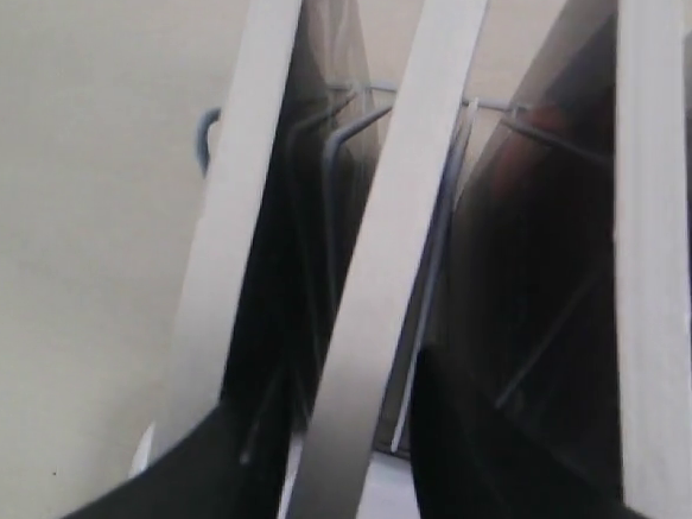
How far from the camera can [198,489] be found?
70 mm

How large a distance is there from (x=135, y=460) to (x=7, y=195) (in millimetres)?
168

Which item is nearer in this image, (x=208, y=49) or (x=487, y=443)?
(x=487, y=443)

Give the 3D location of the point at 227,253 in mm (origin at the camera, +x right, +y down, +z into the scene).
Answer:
(-21, -1, 102)

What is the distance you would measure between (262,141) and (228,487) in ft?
0.19

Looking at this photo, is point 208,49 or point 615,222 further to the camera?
point 208,49

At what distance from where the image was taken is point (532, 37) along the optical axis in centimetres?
32.0

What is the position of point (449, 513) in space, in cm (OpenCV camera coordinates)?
(1.5, 3.8, 8.9)

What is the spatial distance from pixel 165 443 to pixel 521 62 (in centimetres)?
29.1

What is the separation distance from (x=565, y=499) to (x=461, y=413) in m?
0.02

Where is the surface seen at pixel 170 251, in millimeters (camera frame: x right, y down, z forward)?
(-97, -5, 326)

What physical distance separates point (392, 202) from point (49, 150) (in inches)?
12.06

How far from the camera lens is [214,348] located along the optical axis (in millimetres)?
99

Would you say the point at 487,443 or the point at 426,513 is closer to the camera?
the point at 487,443

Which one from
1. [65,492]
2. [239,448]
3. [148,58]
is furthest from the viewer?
[148,58]

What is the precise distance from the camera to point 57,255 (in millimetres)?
333

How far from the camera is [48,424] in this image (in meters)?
0.32

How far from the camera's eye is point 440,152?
0.334 feet

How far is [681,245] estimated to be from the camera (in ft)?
0.29

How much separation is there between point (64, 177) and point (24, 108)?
52mm

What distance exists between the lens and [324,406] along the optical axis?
0.317 ft

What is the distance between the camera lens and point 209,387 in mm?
98

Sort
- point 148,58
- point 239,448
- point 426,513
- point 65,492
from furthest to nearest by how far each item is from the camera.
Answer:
point 148,58
point 65,492
point 426,513
point 239,448
